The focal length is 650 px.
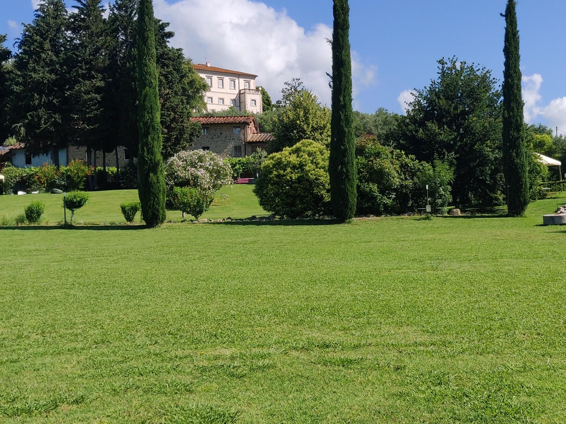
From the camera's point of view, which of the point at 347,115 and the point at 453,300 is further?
the point at 347,115

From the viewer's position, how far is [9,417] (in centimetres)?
455

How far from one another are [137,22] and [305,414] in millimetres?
22124

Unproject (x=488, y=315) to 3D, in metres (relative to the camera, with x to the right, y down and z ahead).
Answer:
(2.34, 1.18, 7.52)

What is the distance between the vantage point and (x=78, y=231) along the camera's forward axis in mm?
22559

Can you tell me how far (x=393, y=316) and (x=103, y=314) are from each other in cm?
354

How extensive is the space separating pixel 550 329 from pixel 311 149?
66.4 ft

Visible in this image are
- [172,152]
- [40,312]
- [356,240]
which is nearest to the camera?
[40,312]

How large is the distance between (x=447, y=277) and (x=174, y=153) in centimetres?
3652

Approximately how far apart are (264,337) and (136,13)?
3881 cm

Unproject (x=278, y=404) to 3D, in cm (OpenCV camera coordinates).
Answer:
(-3, 140, 476)

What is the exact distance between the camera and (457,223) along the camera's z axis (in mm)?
22763

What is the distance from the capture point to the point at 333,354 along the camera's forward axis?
20.0 ft

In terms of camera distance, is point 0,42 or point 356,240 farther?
point 0,42

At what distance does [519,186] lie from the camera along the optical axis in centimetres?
2645

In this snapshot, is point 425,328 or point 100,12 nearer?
point 425,328

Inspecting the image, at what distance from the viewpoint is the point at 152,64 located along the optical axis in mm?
24188

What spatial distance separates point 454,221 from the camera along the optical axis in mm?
24002

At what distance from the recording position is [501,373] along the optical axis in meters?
5.36

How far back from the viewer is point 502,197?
95.7ft

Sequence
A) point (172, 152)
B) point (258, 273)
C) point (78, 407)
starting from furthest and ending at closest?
1. point (172, 152)
2. point (258, 273)
3. point (78, 407)

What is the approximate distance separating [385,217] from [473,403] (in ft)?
72.2

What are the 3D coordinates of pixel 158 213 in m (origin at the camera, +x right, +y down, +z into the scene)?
(-4.60, 0.07, 24.13)
